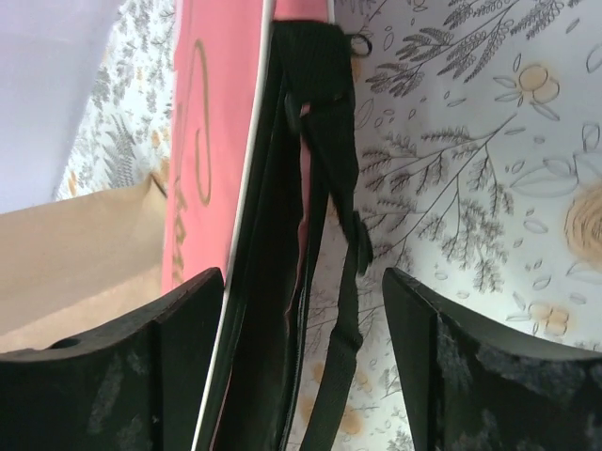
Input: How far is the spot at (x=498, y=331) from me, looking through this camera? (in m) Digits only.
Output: 0.082
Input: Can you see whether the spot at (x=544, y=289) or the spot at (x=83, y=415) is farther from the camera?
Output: spot at (x=544, y=289)
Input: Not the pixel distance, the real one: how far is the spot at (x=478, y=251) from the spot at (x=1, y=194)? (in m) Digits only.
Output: 0.883
